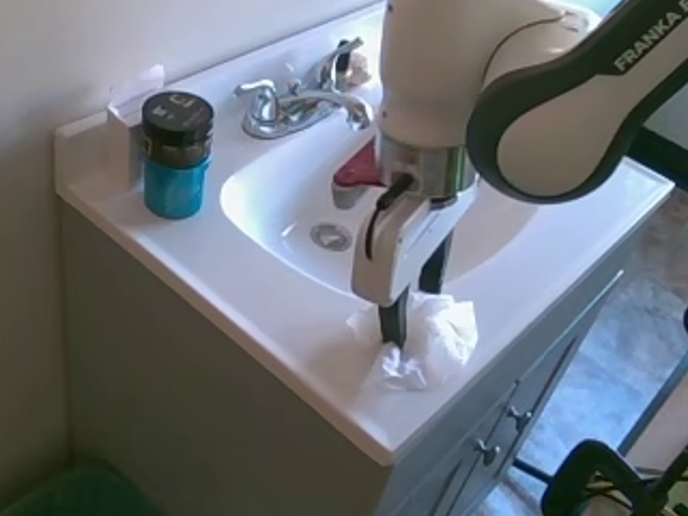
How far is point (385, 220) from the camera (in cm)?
66.3
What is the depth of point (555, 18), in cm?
60.5
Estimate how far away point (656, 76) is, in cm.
50.8
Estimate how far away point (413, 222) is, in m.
0.68
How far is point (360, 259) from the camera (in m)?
0.68
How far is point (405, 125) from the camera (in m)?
0.66
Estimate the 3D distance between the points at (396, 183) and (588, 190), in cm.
16.2
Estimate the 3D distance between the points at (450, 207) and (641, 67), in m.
0.26
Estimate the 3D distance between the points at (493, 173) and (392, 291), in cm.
15.3
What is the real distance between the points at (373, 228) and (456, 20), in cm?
16.4
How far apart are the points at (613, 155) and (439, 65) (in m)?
0.14
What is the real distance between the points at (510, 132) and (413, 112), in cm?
11.7
